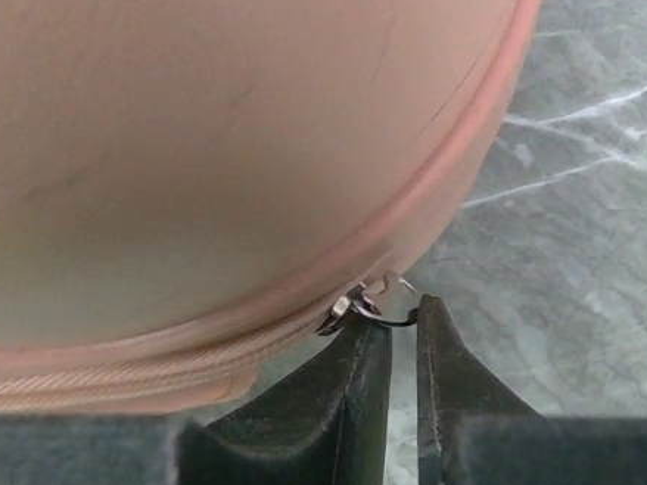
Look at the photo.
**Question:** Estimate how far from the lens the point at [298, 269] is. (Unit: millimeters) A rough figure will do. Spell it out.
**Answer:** one hundred seventeen millimetres

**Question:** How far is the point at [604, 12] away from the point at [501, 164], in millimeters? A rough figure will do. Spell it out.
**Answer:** seventy millimetres

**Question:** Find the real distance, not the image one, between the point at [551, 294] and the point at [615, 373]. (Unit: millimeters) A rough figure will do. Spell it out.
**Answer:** thirty-five millimetres

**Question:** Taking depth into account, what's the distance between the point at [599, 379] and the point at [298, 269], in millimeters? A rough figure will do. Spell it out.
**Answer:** one hundred forty-three millimetres

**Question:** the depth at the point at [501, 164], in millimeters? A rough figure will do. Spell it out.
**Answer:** two hundred twenty-seven millimetres

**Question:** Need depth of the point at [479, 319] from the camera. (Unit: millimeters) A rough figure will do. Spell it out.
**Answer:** two hundred twenty-three millimetres

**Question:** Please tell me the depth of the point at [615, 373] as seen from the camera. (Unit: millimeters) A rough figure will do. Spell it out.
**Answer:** two hundred nine millimetres

